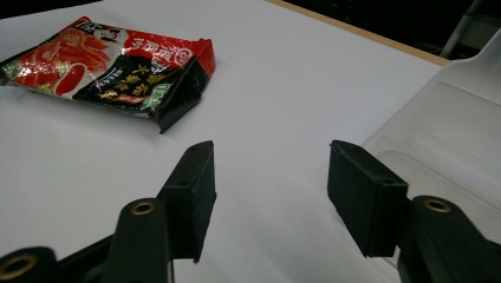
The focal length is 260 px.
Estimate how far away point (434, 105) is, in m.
0.231
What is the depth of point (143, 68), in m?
0.302
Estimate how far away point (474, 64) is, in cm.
24.9
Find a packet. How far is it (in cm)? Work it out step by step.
Location: (111, 60)
Edge pixels: (16, 54), (203, 89)
Size in the image = sqrt((203 - 16)^2 + (89 - 54)^2) = 190 px
Actual size: about 20.7 cm
Distance = focal length * actual size / size in the image = 260 * 20.7 / 190 = 28.3 cm
